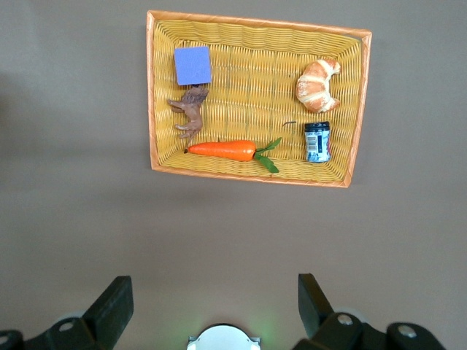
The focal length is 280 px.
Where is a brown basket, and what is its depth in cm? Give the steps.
Position in the image: (260, 56)
Edges: (148, 91), (363, 109)
Span in pixels = √((363 - 148)² + (109 - 91)²) = 216 px
Physical span ≈ 39.6 cm
Depth = focal length · physical span / span in pixels = 280 · 39.6 / 216 = 51.3 cm
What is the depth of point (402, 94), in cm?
56.3
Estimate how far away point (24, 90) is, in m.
0.57
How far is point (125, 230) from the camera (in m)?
0.65
